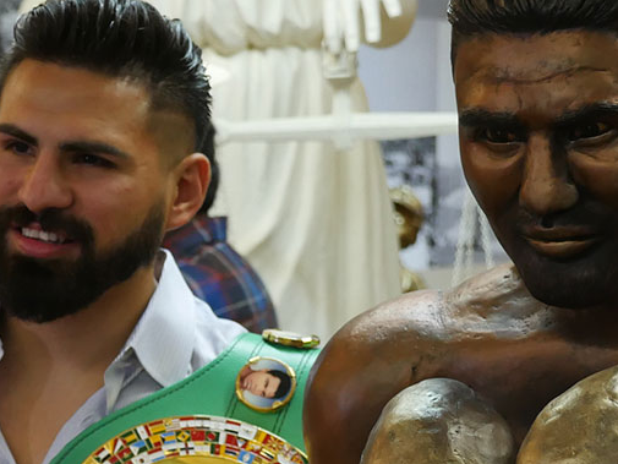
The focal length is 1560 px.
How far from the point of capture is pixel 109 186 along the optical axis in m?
1.92

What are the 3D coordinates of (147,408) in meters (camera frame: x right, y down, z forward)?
(-0.20, 0.21, 1.87)

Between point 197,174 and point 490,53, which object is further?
point 197,174

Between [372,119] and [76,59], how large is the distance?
1577mm

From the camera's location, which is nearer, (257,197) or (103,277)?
(103,277)

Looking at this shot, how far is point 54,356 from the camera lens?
2032 millimetres

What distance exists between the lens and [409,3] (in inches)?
139

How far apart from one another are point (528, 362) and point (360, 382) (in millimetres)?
138

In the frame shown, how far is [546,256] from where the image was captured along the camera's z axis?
1144mm

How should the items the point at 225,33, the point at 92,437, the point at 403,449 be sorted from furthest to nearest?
1. the point at 225,33
2. the point at 92,437
3. the point at 403,449

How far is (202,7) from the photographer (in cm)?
366

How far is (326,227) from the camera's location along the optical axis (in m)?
3.77

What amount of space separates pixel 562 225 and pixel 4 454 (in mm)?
1020

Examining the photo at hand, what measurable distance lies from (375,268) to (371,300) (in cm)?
8

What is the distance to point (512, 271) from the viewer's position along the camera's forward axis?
1.31 m

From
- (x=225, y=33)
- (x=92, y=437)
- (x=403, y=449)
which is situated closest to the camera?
(x=403, y=449)

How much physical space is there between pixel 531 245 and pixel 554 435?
16cm

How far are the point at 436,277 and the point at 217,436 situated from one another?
4.29 metres

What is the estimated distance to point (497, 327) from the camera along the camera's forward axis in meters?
1.26

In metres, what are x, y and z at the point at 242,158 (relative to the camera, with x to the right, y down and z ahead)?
(-0.16, -0.18, 3.76)

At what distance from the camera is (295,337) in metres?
1.96

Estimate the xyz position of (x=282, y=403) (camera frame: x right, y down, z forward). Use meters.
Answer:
(-0.03, 0.21, 1.87)

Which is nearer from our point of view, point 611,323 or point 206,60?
point 611,323
